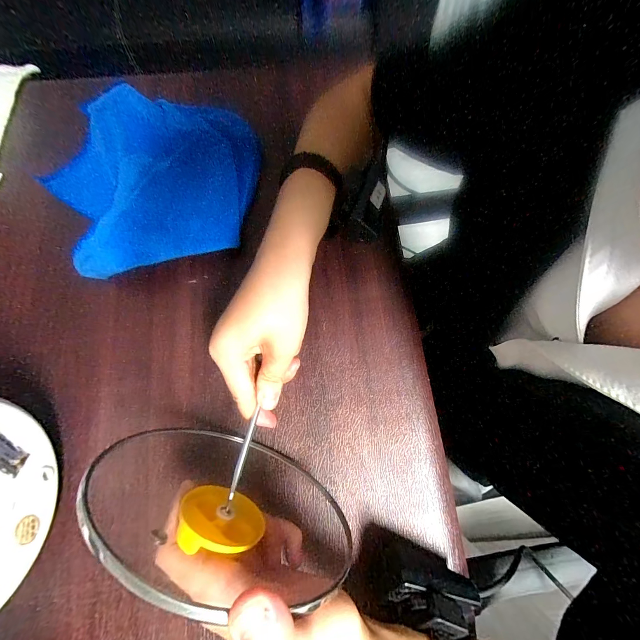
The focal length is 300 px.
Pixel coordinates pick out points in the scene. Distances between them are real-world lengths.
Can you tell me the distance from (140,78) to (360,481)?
57.6 centimetres

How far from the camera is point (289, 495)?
0.893 ft

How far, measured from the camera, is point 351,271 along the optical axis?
0.325 meters

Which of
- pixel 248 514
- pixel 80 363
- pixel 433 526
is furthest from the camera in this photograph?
pixel 80 363

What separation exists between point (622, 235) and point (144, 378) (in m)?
0.371

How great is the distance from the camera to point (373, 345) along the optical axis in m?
0.309

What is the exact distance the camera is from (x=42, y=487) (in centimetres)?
25.3

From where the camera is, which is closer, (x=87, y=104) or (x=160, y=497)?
(x=160, y=497)

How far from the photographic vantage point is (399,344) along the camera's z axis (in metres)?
0.310

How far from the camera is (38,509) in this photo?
0.806 ft

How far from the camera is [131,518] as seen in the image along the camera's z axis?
268mm

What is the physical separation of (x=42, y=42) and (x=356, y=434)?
0.628 metres

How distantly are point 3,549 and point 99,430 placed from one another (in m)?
0.093

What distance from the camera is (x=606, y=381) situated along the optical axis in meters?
0.150

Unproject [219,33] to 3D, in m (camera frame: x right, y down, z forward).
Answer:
(-0.099, -0.281, 0.292)

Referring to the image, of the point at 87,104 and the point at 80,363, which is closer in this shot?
the point at 80,363

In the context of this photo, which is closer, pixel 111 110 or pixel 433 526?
pixel 433 526

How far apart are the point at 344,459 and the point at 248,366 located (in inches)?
5.45

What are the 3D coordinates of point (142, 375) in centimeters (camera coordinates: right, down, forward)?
(-17.4, 5.5, 30.5)

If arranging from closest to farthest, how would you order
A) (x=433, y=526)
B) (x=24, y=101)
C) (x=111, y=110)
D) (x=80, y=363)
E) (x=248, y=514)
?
(x=248, y=514), (x=433, y=526), (x=80, y=363), (x=111, y=110), (x=24, y=101)

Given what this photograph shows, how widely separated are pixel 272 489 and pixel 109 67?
1.861ft

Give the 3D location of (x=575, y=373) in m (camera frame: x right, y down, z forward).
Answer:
(0.141, 0.030, 0.162)

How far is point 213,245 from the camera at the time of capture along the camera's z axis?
1.033 ft
